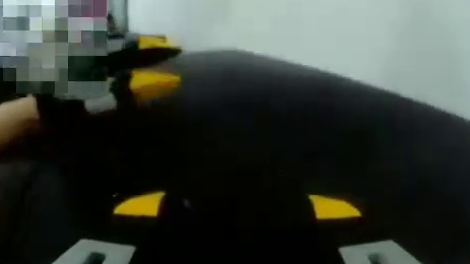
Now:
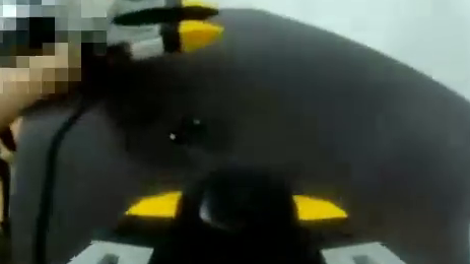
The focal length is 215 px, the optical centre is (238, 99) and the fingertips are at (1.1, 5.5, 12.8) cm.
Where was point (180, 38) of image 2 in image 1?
[131, 94]
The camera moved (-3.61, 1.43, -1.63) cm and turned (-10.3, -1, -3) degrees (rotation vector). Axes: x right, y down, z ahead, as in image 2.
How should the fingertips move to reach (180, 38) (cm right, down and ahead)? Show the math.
In image 1: (131, 94)
Lens distortion: too large to triangulate
Depth ≈ 20.8 cm
Right of the camera ≈ -5.9 cm
Down from the camera ≈ -6.3 cm
From the fingertips = (right, down, depth) − fingertips = (-5.9, -6.3, 20.8) − (1.1, 5.5, 12.8) = (-7.0, -11.8, 8.0) cm
Between the fingers? no
